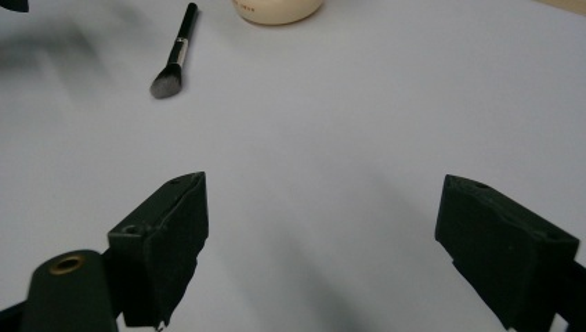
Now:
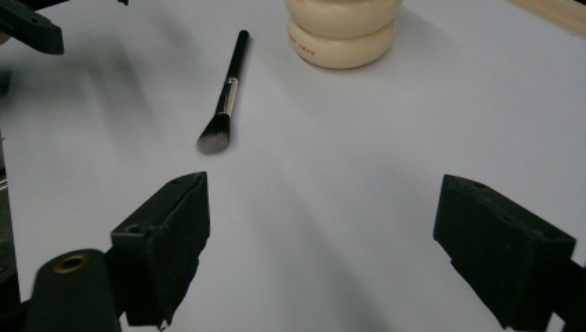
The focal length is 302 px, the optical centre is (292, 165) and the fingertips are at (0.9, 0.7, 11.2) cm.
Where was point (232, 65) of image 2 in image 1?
[182, 28]
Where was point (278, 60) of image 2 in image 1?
[224, 23]
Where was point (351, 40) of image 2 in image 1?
out of view
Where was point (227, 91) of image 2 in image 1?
[178, 49]
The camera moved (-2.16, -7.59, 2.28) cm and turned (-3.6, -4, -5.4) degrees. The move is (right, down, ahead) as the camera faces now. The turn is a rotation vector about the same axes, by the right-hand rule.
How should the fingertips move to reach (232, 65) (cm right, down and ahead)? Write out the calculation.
Match in image 1: (182, 28)
Lens distortion: small
Without the rotation = (182, 28) rotated by (3.6, 4, 5.4) degrees = (216, -1)
Shift in y = -1 - 65 = -66 px
Pixels from centre = -1 - 165 = -166 px
Depth = (focal length * move down - pixels from centre * move ahead) / shift = (302 * (-7.59) - (-166) * 2.28) / (-66) = (-2292.18 - (-378.48)) / (-66) = -1913.7 / (-66) = 29.0 cm
Right of the camera = (x - centre x) * depth / focal length = (232 - 292) * 29.0 / 302 = -5.8 cm
Down from the camera = (y - centre y) * depth / focal length = (65 - 165) * 29.0 / 302 = -9.6 cm
Offset = (right, down, depth) - fingertips = (-5.8, -9.6, 29.0) - (0.9, 0.7, 11.2) = (-6.7, -10.3, 17.8) cm
Between the fingers? no
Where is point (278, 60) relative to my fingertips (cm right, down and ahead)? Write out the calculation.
Match in image 1: (224, 23)
Lens distortion: small
Without the rotation = (224, 23) rotated by (3.6, 4, 5.4) degrees = (259, -4)
Shift in y = -4 - 60 = -64 px
Pixels from centre = -4 - 165 = -169 px
Depth = (focal length * move down - pixels from centre * move ahead) / shift = (302 * (-7.59) - (-169) * 2.28) / (-64) = (-2292.18 - (-385.32)) / (-64) = -1906.86 / (-64) = 29.8 cm
Right of the camera = (x - centre x) * depth / focal length = (278 - 292) * 29.8 / 302 = -1.4 cm
Down from the camera = (y - centre y) * depth / focal length = (60 - 165) * 29.8 / 302 = -10.4 cm
Offset = (right, down, depth) - fingertips = (-1.4, -10.4, 29.8) - (0.9, 0.7, 11.2) = (-2.3, -11.1, 18.6) cm
Between the fingers? no
